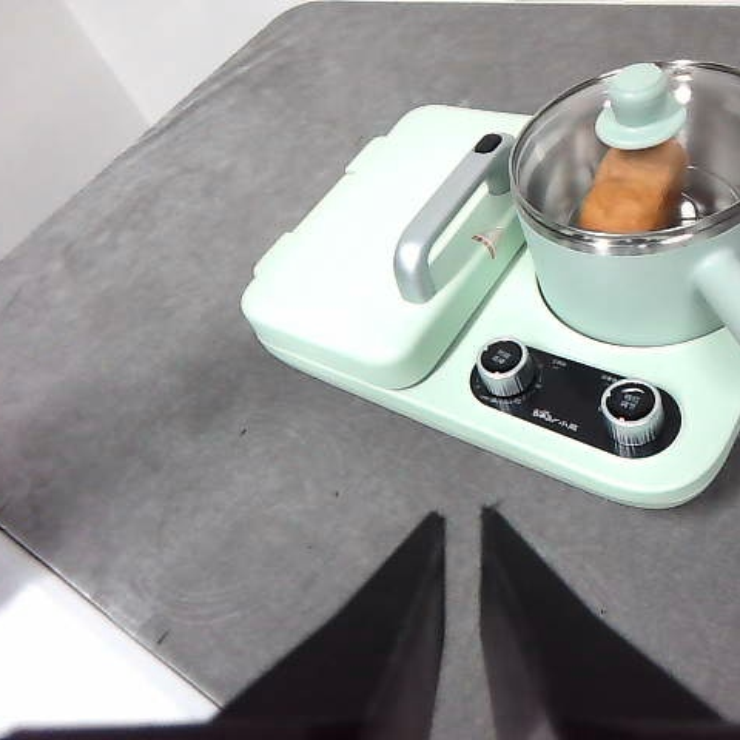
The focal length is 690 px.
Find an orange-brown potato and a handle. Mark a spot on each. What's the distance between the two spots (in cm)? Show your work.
Orange-brown potato: pixel (634, 196), depth ~ 39.1 cm
Handle: pixel (486, 162), depth ~ 46.2 cm
Difference in the image plane ~ 9.0 cm
Depth difference = 46.2 - 39.1 = 7.1 cm
Distance = sqrt(difference in the image plane**2 + depth difference**2) = sqrt(9.0**2 + 7.1**2) = 11.5 cm
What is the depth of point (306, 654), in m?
0.08
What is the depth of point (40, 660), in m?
0.47
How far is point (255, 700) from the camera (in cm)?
6.9
